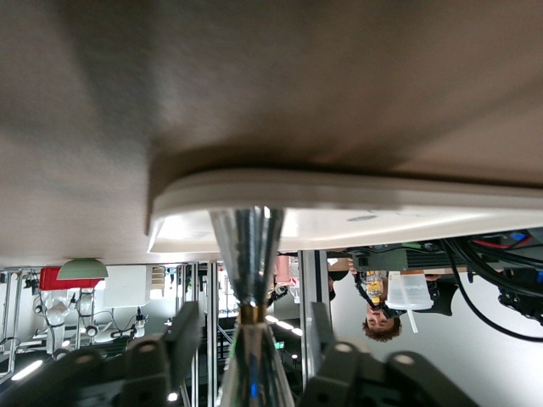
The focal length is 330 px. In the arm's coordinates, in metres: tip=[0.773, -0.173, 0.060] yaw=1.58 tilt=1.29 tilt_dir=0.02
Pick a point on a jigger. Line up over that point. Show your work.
Jigger: pixel (248, 233)
Going straight down, the gripper lands at: (247, 205)
Gap right in the image ≈ 0.002 m
Gap up in the image ≈ 0.038 m, after correcting for the viewing angle (in raw pixels, the point is below the landing spot)
Image right, in the arm's axes = (cos(yaw), sin(yaw)) = (cos(1.58), sin(1.58)) = (-0.009, 1.000)
Image up, in the arm's axes = (-sin(yaw), cos(yaw)) = (-1.000, -0.009)
Move = gap right × image right + gap up × image up = 0.002 × (-0.009, 1.000) + 0.038 × (-1.000, -0.009) = (-0.038, 0.002) m
Target = tip + move = (0.773, -0.173) + (-0.038, 0.002) = (0.735, -0.171) m
Distance to move = √((-0.038)² + 0.002²) = 0.038 m
Lined up to begin with (within 0.02 m)? 0.038 ≥ 0.02, so no
